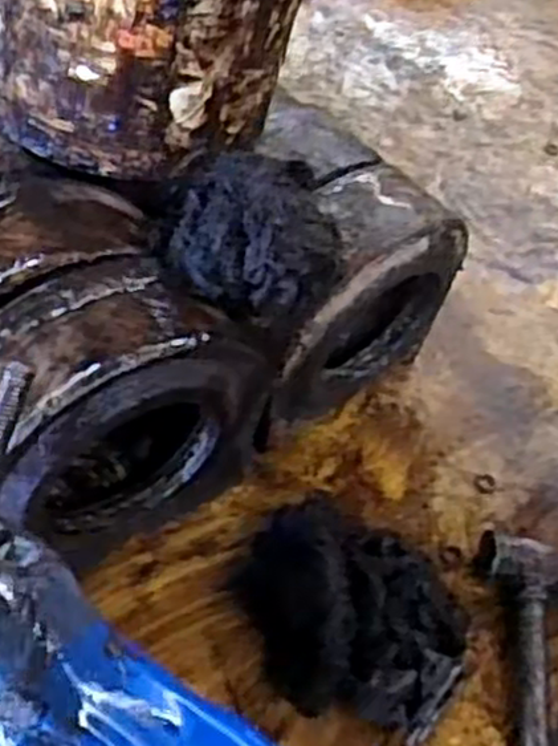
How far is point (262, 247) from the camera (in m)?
0.745
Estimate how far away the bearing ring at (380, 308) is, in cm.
91.6
